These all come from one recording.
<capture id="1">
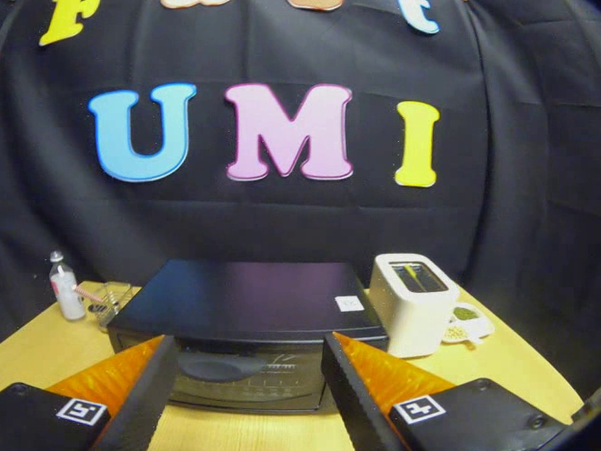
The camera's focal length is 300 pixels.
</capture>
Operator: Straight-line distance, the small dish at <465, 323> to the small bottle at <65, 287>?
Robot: 85.6cm
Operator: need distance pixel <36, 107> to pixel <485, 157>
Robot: 161.7cm
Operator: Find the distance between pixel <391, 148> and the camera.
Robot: 89.5cm
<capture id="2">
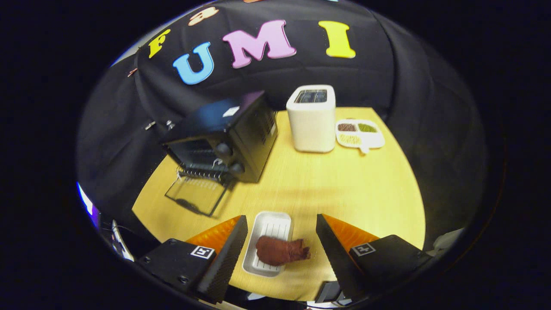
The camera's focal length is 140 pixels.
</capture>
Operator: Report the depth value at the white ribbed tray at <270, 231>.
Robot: 24.9cm
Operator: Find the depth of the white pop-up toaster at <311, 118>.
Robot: 31.1cm
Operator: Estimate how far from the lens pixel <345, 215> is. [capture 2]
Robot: 24.2cm
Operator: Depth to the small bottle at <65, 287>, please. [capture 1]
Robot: 48.2cm
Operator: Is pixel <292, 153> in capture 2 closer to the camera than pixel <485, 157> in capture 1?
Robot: yes
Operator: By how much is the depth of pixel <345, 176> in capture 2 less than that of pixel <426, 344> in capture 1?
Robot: 14.6cm
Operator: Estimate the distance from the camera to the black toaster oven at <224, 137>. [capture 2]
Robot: 24.8cm
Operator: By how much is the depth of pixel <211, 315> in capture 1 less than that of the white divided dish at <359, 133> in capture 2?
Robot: 5.4cm
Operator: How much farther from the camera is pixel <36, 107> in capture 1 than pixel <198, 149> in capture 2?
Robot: 12.9cm
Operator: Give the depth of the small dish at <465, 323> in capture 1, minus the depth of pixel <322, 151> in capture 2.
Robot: 15.3cm
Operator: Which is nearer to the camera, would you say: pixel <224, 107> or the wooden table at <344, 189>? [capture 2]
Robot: the wooden table at <344, 189>
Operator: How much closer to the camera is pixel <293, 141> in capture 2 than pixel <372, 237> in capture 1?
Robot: 56.3cm
